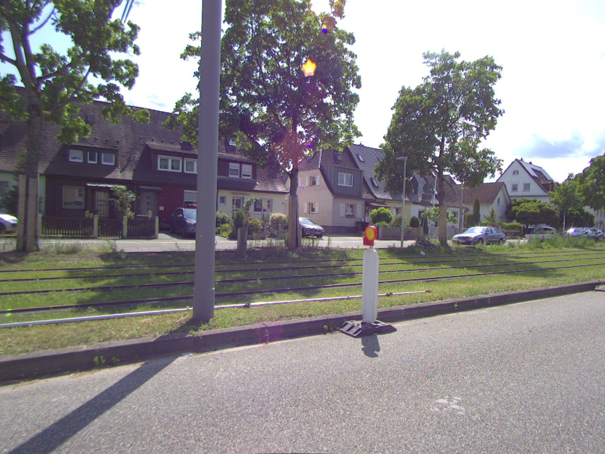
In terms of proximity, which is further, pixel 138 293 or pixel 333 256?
pixel 333 256

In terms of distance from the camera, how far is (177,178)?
90.1 ft

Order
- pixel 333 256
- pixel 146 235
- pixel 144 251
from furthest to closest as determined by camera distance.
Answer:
pixel 146 235
pixel 333 256
pixel 144 251

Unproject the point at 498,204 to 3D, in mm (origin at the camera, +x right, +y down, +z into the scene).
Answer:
(29494, -3315, 56612)

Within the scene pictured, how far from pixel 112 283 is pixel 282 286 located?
12.1ft

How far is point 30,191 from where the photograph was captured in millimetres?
11663

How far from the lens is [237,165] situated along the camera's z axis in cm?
3072

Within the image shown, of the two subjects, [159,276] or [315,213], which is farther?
[315,213]

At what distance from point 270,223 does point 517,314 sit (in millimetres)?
20915

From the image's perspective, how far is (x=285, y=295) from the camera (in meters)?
7.33

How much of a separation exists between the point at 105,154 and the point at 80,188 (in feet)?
9.64

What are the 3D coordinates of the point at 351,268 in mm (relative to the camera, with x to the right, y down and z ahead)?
(1592, 1273, 12073)

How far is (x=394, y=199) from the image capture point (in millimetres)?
40673

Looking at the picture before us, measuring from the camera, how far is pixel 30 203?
11.7 metres

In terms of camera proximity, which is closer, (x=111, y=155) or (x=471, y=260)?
(x=471, y=260)

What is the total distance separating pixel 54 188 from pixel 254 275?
791 inches

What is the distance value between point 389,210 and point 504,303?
33.3 meters

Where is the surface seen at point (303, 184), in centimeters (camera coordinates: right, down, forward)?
(3, -427, 3882)

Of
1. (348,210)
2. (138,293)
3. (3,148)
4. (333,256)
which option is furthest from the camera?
(348,210)

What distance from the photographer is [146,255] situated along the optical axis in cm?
1237

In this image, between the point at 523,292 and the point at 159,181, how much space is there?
23890 millimetres

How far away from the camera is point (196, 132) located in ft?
16.9

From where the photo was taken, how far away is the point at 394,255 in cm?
1660
